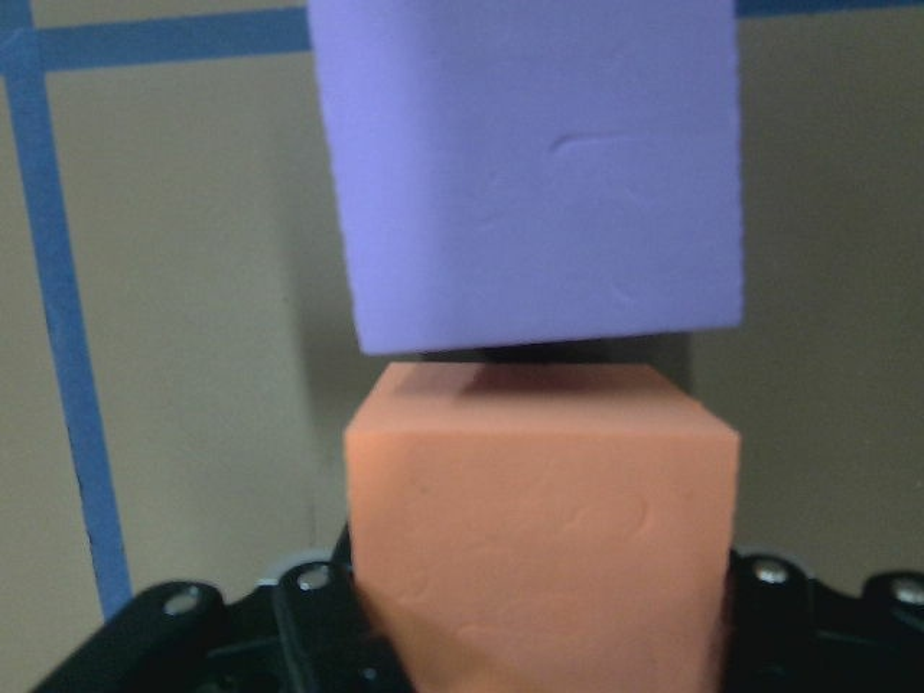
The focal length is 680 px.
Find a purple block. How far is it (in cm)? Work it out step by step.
Pixel: (527, 173)
Opposite edges: (333, 178), (740, 159)
Apparent span = sqrt((740 - 333)**2 + (178 - 159)**2) = 407 px
Actual span ~ 6.0 cm
Depth = focal length * actual span / apparent span = 680 * 6.0 / 407 = 10.0 cm
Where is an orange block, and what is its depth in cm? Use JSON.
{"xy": [542, 519], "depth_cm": 10.5}
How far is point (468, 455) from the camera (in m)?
0.104
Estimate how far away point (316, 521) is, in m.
0.182
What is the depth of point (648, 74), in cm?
9.6
